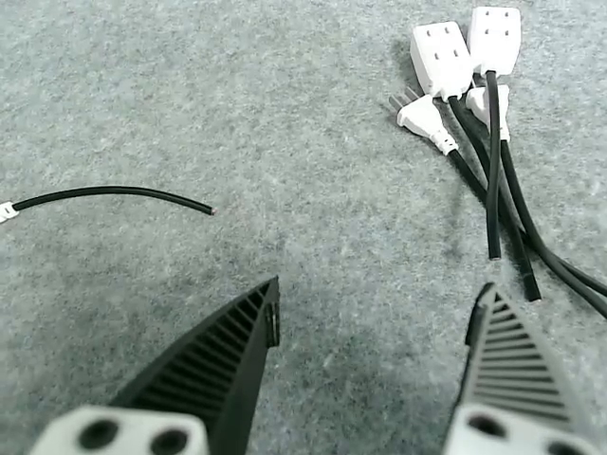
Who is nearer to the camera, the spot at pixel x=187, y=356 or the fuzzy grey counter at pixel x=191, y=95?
The spot at pixel x=187, y=356
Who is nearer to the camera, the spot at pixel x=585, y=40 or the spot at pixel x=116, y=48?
The spot at pixel x=585, y=40
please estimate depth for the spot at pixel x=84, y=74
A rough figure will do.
325 millimeters
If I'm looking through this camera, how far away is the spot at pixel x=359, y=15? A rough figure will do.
321 millimeters
